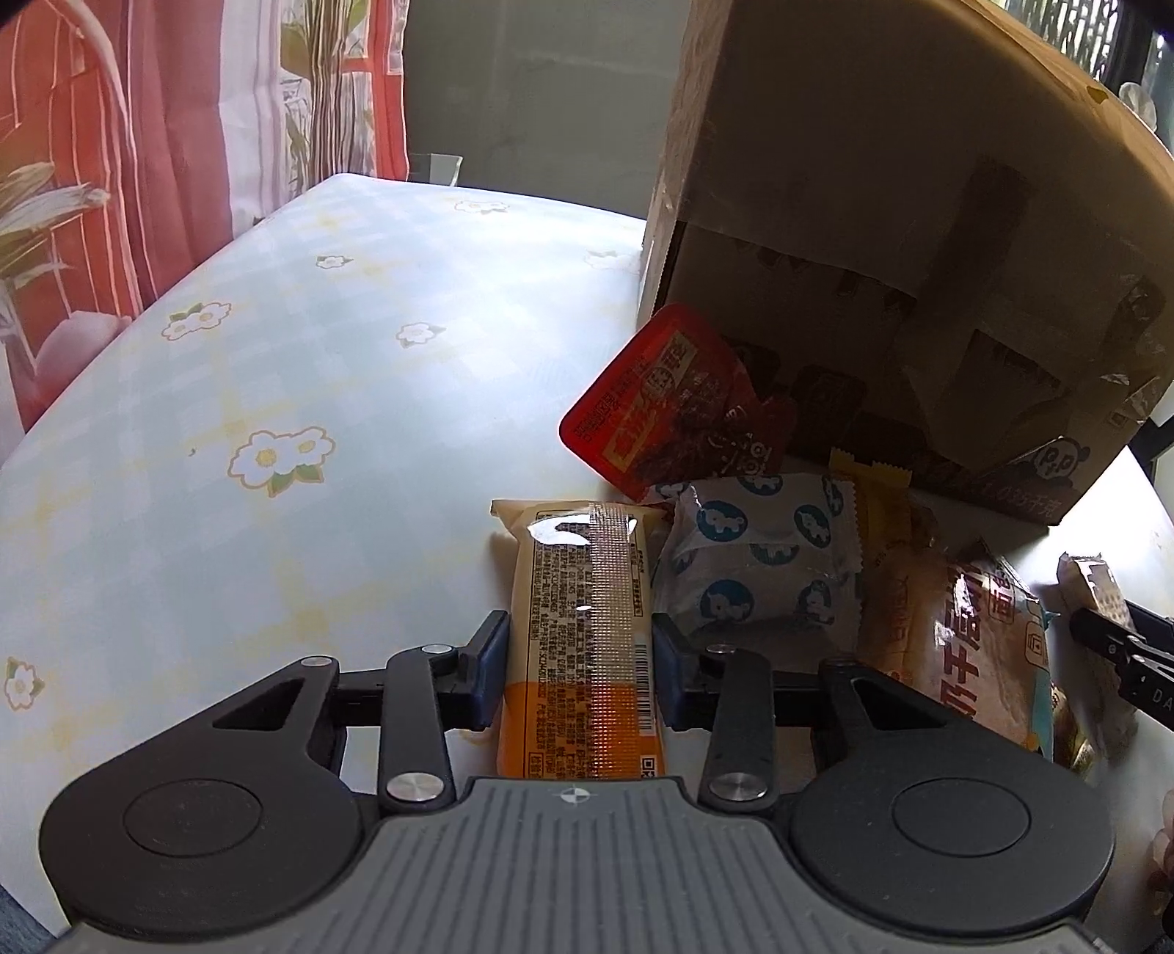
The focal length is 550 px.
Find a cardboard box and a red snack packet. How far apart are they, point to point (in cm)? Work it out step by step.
Cardboard box: pixel (927, 227), depth ≈ 14.8 cm
Red snack packet: pixel (674, 412), depth ≈ 19.0 cm
Difference across the image ≈ 11.2 cm
Depth difference = 19.0 − 14.8 = 4.2 cm
Distance = √(difference across the image² + depth difference²) = √(11.2² + 4.2²) = 12.0 cm
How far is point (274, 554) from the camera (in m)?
0.169
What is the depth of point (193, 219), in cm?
31.2
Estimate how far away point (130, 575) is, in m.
0.149
